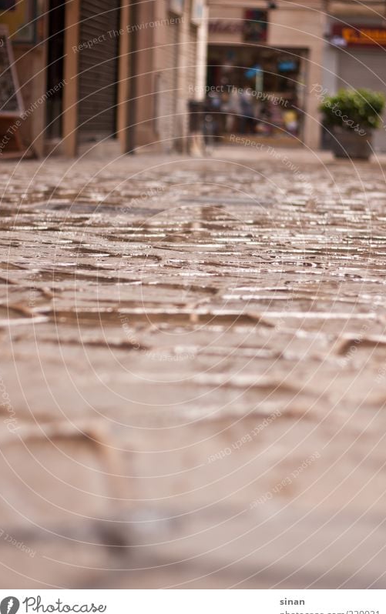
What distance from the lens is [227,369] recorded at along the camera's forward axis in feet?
5.65

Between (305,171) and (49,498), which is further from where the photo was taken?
(305,171)

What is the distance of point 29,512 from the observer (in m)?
1.03

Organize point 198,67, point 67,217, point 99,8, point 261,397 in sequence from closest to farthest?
point 261,397 < point 67,217 < point 99,8 < point 198,67

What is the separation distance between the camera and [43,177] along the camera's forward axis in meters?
7.64

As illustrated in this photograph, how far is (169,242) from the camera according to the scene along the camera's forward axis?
3.73 m

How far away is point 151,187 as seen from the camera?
696cm

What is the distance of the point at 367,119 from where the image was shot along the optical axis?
50.6ft

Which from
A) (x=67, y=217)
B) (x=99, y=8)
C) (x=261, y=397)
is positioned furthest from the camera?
(x=99, y=8)

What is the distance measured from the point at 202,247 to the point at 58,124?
8.26 meters

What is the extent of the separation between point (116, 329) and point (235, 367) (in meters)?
0.37

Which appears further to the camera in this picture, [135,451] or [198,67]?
[198,67]

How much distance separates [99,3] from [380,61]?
1346cm

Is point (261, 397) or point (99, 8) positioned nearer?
point (261, 397)

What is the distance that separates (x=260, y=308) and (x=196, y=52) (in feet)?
60.8

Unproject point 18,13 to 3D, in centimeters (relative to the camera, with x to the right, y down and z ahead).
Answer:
(-162, -273, 956)

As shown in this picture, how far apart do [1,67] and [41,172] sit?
1.69 metres

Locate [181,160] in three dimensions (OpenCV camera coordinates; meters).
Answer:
(-0.14, -1.83, 12.84)

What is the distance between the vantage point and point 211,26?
2335 centimetres

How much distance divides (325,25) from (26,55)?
50.2 feet

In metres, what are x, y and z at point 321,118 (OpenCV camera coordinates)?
(2.86, -4.21, 22.95)

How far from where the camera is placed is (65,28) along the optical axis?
11024 mm

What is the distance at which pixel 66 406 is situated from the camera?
144 centimetres
